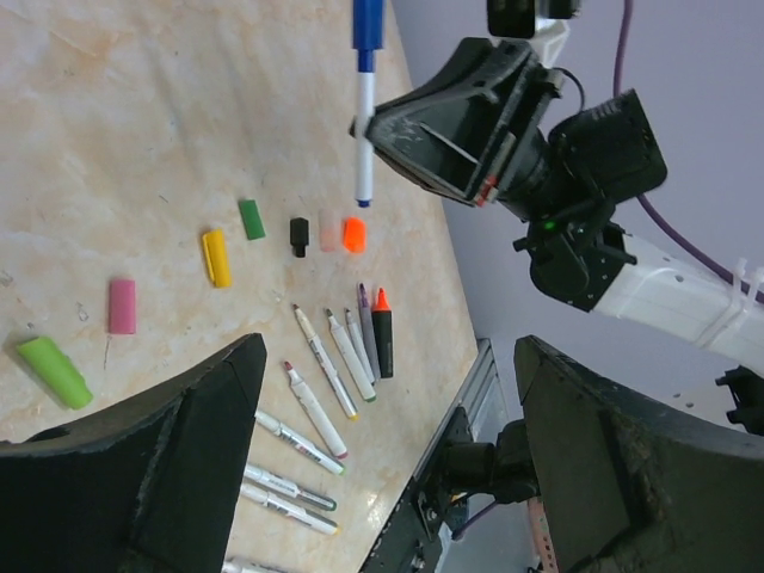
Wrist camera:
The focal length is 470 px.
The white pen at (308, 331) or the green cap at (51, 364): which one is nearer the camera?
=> The green cap.
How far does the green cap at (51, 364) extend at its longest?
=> 4.0 cm.
